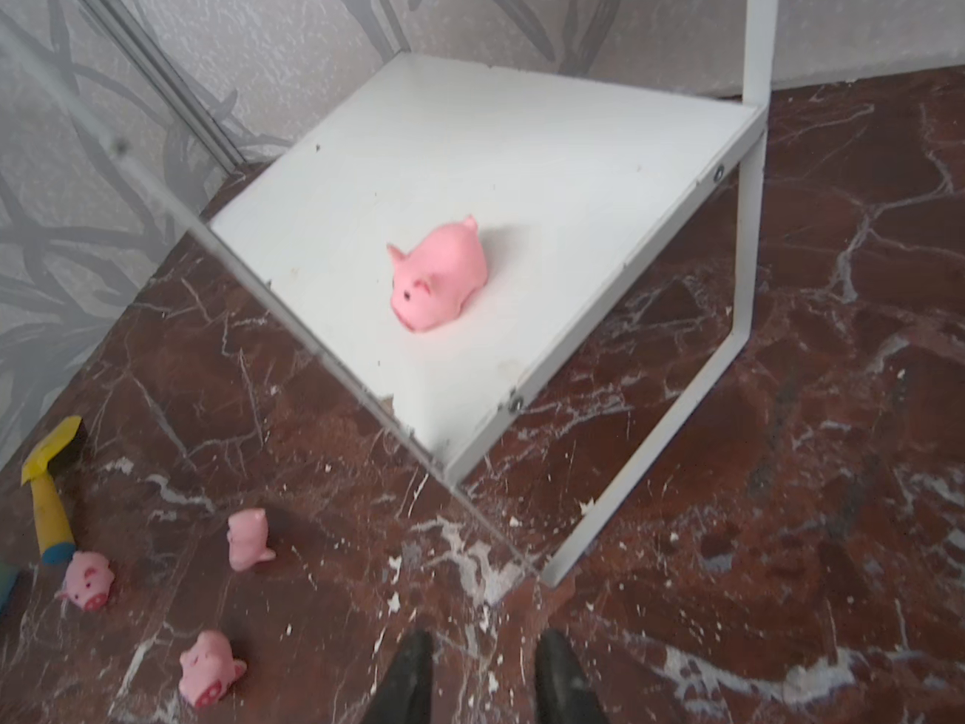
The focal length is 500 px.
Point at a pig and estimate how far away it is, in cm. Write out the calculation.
Location: (443, 271)
Edge pixels: (392, 292), (485, 260)
Size in pixels = sqrt((485 - 392)**2 + (292 - 260)**2) = 98 px
Physical size ~ 4.1 cm
Depth = focal length * physical size / size in pixels = 500 * 4.1 / 98 = 20.9 cm
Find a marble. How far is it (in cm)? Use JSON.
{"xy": [886, 594], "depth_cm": 24.4}
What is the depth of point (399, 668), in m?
0.081
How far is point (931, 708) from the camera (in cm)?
21.8
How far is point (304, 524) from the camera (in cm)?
39.6
